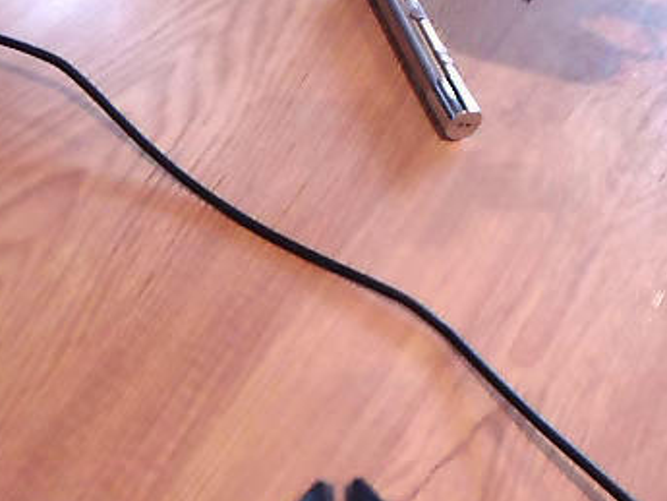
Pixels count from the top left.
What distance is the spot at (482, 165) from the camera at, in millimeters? approx. 375 mm
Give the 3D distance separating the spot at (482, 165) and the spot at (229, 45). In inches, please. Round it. approx. 5 in
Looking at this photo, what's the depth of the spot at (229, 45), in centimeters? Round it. approx. 40 cm
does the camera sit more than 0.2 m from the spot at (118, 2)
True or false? true
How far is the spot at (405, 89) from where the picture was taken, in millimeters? approx. 397 mm
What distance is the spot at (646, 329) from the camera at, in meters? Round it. approx. 0.33 m
